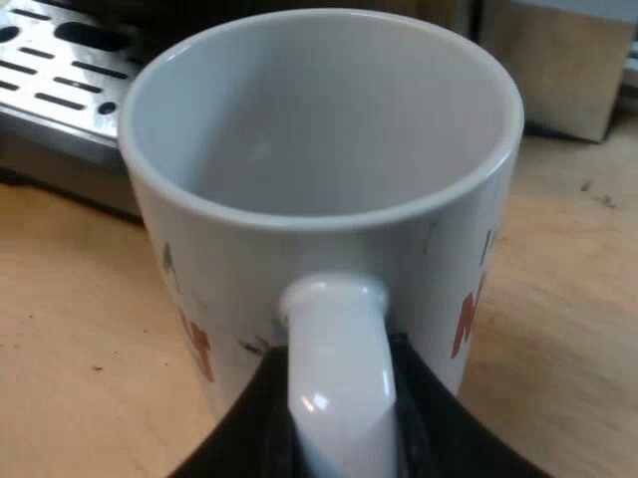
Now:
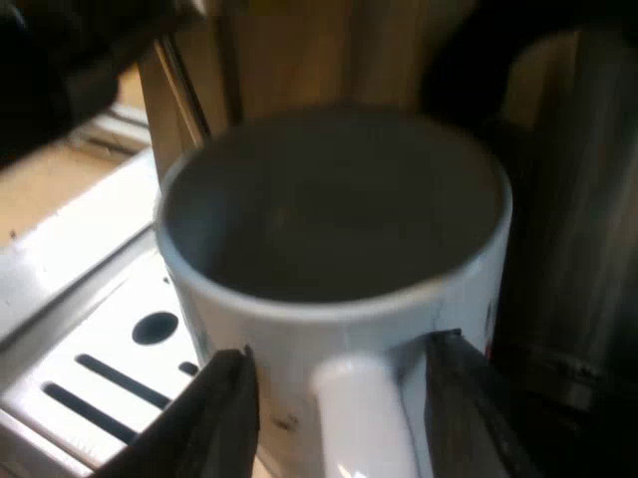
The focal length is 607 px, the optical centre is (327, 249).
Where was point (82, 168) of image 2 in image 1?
out of view
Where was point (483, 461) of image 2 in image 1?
on the gripper
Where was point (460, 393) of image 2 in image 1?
on the gripper
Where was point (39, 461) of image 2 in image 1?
out of view
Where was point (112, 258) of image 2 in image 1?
out of view
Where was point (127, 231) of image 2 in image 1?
out of view
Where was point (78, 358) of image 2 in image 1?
out of view
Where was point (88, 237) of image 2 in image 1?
out of view
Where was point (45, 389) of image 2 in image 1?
out of view
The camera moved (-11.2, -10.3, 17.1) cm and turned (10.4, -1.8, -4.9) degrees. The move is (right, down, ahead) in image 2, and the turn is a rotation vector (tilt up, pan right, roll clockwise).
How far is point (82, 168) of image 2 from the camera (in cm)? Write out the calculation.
Same point in image 1: out of view, so can't triangulate
Depth ≈ 42.8 cm
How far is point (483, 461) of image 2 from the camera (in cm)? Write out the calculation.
Same point in image 1: it moves with the camera, so can't triangulate
Depth ≈ 8.5 cm
